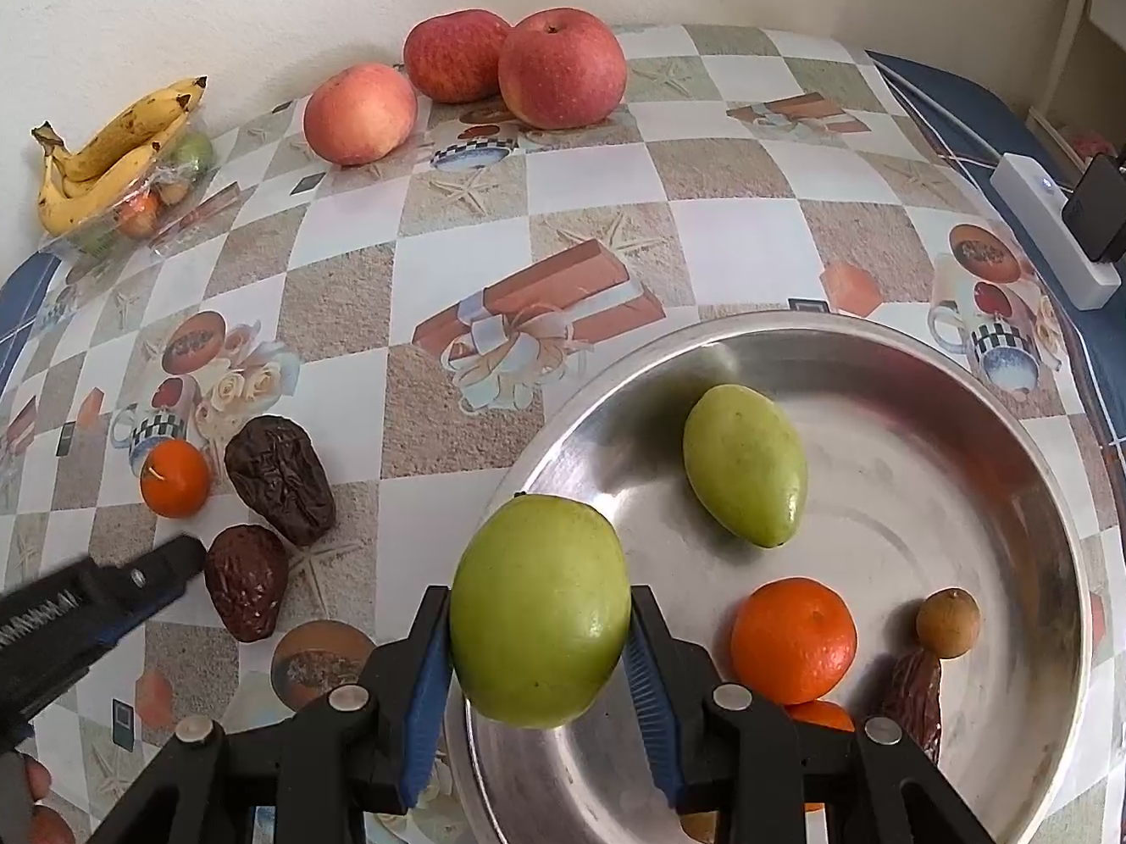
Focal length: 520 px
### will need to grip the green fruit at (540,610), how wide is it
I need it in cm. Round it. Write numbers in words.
Four centimetres

